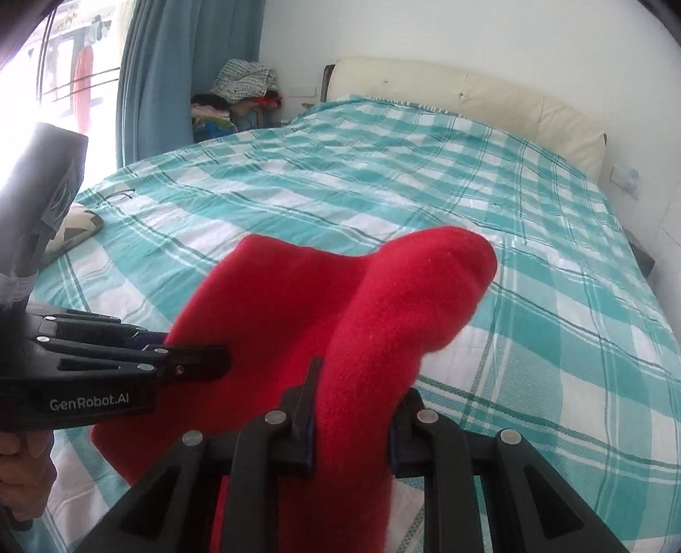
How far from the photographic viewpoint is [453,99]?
1.099m

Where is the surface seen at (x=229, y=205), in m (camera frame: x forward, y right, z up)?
(0.468, -0.205, 0.134)

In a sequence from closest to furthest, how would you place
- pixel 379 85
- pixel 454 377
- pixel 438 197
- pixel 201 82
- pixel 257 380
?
1. pixel 257 380
2. pixel 454 377
3. pixel 438 197
4. pixel 379 85
5. pixel 201 82

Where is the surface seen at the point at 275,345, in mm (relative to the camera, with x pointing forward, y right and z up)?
(144, -36, -37)

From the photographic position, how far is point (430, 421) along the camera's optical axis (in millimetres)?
68

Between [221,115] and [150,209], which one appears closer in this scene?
[150,209]

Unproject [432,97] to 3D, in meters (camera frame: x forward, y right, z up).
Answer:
(1.146, 0.460, 0.933)

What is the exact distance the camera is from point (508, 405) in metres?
0.190

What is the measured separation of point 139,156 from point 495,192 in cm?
192.8

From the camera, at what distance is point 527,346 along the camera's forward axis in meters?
0.239

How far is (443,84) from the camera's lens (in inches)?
43.43

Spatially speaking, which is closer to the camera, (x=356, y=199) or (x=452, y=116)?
(x=356, y=199)

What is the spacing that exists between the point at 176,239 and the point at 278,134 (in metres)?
0.981

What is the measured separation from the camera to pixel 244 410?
0.404 feet

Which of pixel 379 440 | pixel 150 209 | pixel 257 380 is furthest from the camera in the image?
pixel 150 209

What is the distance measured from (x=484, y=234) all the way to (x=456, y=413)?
0.389m

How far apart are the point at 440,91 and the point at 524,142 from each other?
502 mm

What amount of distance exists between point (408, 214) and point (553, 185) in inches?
35.25

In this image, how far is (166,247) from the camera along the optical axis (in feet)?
1.167

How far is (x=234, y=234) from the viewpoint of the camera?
0.377 meters

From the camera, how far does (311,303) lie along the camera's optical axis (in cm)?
16.6

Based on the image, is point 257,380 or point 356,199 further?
point 356,199

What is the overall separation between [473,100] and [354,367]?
1493mm
